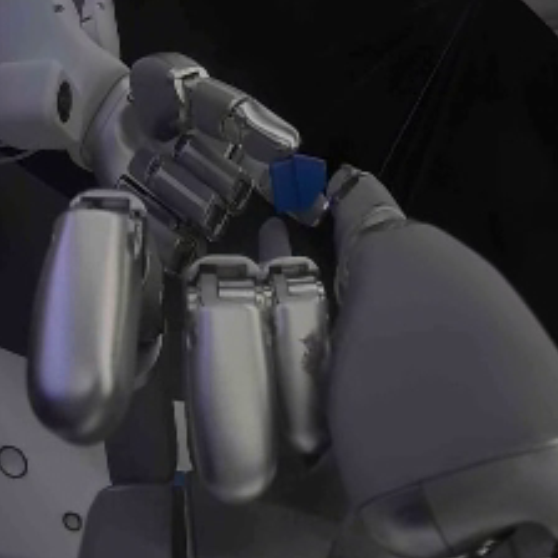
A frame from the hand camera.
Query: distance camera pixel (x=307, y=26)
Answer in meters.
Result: Measured from the camera, pixel (x=307, y=26) is 0.708 meters away.
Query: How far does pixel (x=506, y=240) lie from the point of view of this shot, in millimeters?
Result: From where the picture was taken, pixel (x=506, y=240) is about 710 millimeters away.
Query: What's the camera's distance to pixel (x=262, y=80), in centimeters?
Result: In this image, the depth of pixel (x=262, y=80) is roughly 70.9 centimeters.
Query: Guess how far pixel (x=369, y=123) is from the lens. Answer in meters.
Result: The depth of pixel (x=369, y=123) is 0.708 meters.
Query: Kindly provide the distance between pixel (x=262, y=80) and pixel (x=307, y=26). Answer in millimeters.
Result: The estimated distance from pixel (x=307, y=26) to pixel (x=262, y=80) is 161 millimeters.
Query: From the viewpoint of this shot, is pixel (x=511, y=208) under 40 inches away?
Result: yes
